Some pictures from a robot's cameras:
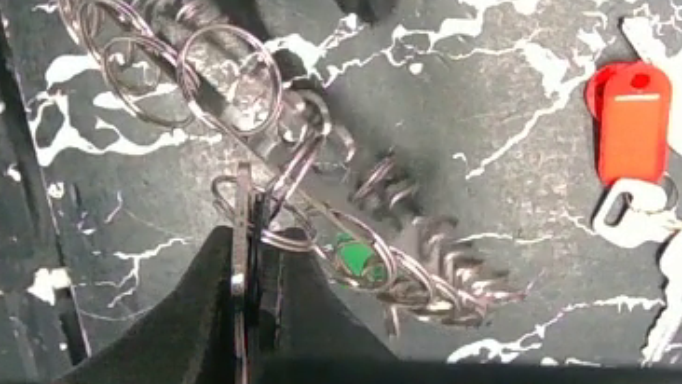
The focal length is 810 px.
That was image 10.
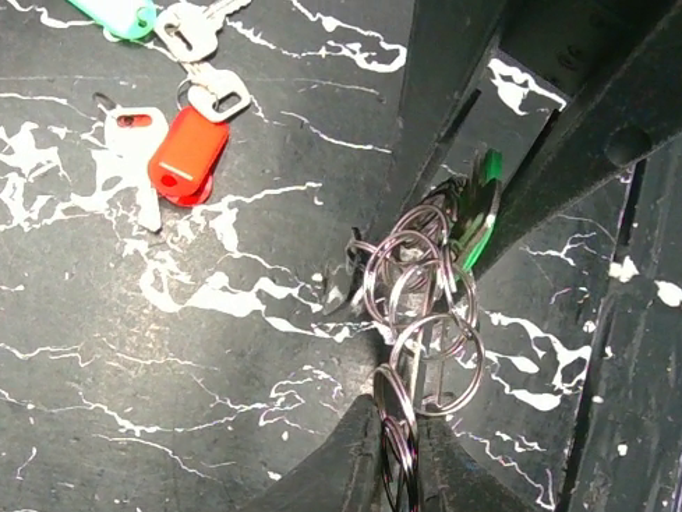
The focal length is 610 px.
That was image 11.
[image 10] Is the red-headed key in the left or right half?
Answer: Right.
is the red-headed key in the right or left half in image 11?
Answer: Left.
